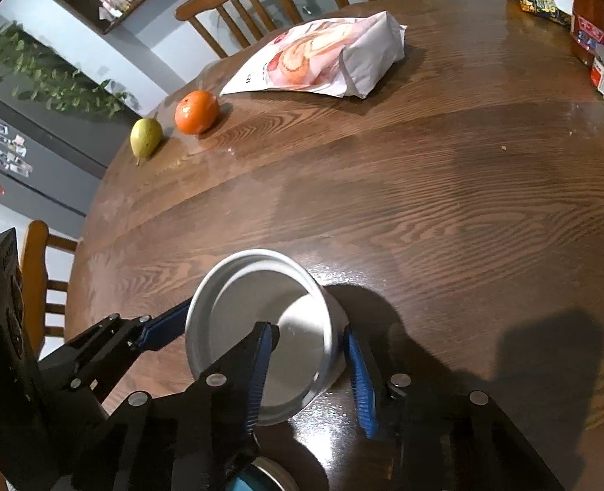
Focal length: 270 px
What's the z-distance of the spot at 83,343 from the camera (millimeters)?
108 millimeters.
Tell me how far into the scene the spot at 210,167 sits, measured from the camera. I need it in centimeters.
27.9 centimeters.
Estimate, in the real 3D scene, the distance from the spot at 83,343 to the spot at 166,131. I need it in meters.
0.385 meters.
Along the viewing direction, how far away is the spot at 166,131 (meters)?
0.383 meters.
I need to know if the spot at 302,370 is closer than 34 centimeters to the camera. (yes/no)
Yes.
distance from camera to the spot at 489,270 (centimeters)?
13.2 centimeters.
